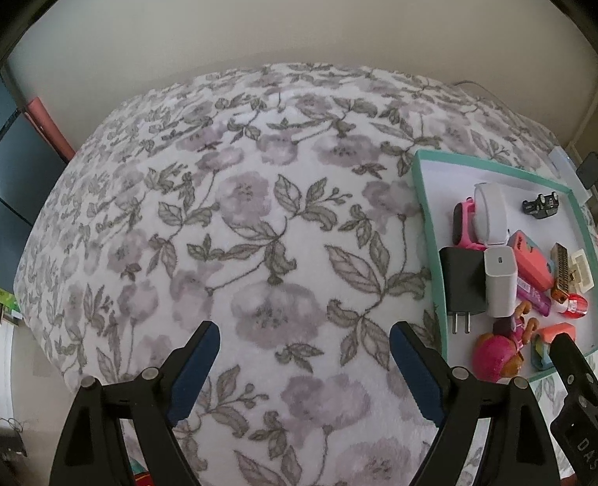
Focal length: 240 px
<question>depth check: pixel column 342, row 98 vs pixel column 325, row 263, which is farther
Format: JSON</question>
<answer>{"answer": "pixel column 342, row 98"}</answer>
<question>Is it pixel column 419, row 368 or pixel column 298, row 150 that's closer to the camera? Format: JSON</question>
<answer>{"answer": "pixel column 419, row 368"}</answer>
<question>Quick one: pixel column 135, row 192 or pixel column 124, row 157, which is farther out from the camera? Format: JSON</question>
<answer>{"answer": "pixel column 124, row 157"}</answer>
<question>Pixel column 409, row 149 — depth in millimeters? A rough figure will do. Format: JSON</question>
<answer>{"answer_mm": 252}</answer>
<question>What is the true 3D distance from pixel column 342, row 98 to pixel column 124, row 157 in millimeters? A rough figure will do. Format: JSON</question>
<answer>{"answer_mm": 403}</answer>
